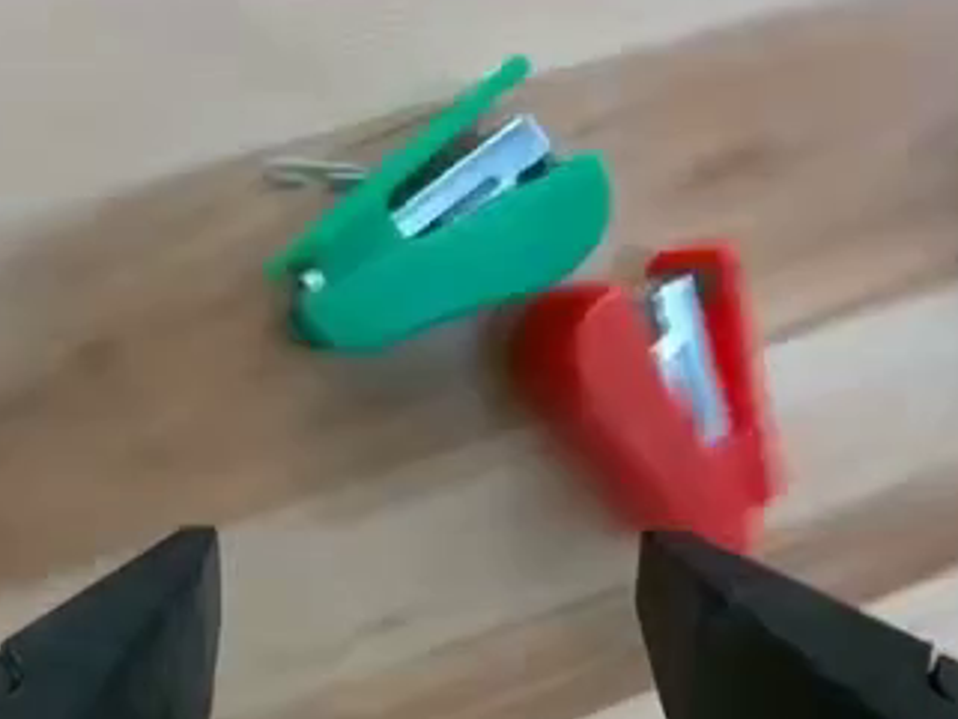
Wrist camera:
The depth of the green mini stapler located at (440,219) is 11.1 cm.
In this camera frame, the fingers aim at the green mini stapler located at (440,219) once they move up.
